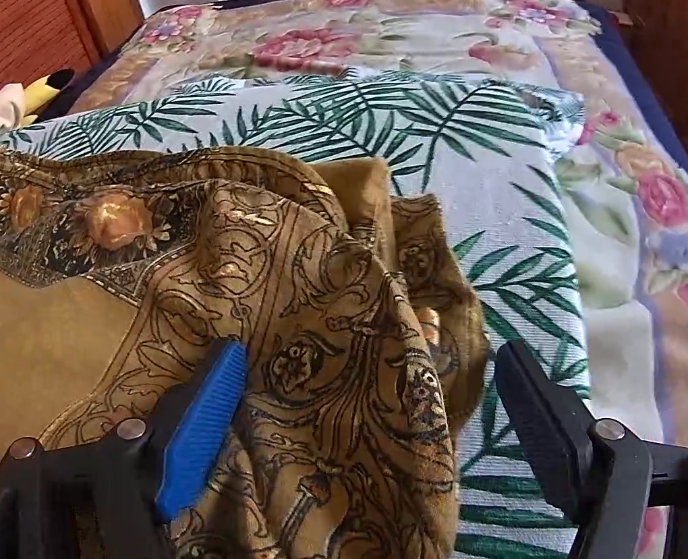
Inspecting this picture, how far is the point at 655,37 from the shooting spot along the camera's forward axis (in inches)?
41.70

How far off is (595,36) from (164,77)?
1.143 meters

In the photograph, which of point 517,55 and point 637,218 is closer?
point 637,218

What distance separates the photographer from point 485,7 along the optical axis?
899 mm

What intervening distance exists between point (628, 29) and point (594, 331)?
63.66 inches

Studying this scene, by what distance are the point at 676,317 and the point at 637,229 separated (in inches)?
5.90

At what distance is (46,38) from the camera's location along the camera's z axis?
801 millimetres

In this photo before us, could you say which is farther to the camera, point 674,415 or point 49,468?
point 674,415

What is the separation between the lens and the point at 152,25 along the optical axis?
1.079 m

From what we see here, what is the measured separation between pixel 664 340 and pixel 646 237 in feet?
0.547

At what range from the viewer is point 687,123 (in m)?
0.959

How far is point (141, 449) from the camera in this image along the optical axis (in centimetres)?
7.5

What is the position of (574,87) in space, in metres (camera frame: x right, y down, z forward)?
(0.469, -0.384, 0.685)

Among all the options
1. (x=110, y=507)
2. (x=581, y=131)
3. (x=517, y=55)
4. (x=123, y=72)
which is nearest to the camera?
(x=110, y=507)

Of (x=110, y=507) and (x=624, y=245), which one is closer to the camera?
(x=110, y=507)

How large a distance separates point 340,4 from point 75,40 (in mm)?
831

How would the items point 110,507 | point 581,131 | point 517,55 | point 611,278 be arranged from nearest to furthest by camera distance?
point 110,507 → point 611,278 → point 581,131 → point 517,55

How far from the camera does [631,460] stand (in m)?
0.061

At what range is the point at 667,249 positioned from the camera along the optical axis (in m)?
0.461

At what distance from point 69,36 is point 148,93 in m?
0.436

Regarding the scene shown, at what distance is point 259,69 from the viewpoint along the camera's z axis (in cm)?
86.1

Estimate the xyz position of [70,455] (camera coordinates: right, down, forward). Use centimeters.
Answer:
(-6.0, 4.0, 7.1)

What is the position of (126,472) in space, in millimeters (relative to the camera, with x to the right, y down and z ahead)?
(-44, 39, 68)
